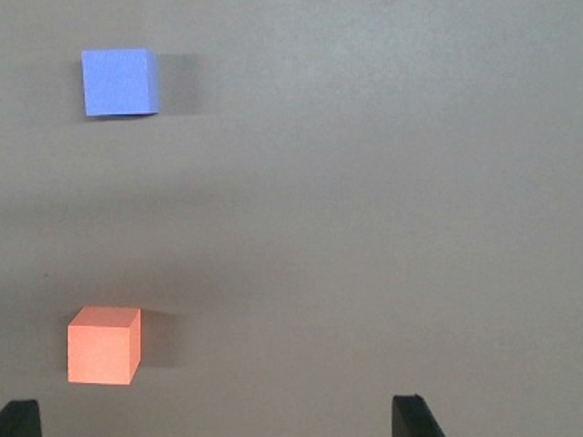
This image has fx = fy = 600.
how far the small sky-blue foam-looking cube from gripper fingers
a. 17.2in b. 11.5in
a. 17.2in
